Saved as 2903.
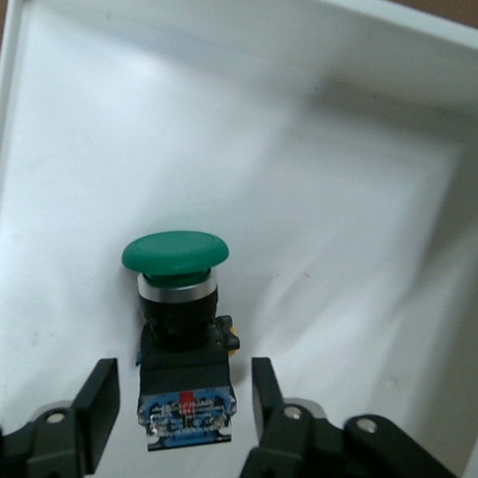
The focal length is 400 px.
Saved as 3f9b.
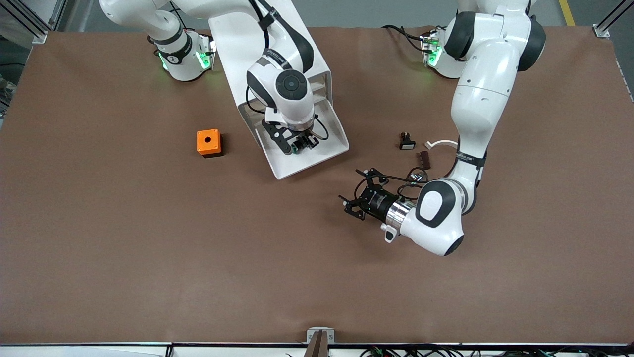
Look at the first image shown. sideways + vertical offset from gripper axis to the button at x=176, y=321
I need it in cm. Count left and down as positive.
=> +0.4, -1.8
